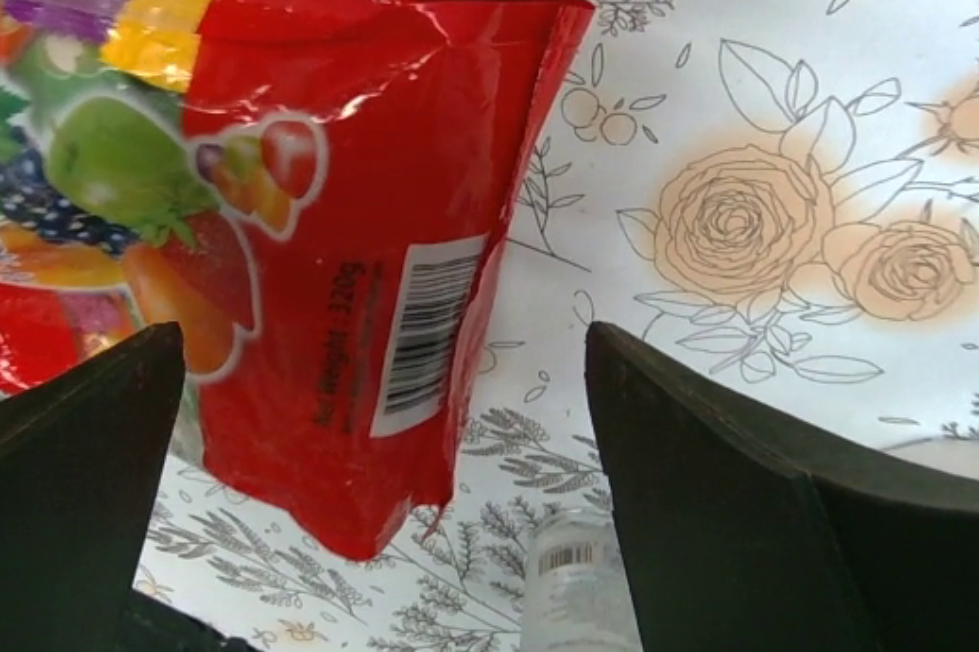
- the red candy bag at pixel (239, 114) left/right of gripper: left
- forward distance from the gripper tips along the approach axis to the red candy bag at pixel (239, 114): 2.0 cm
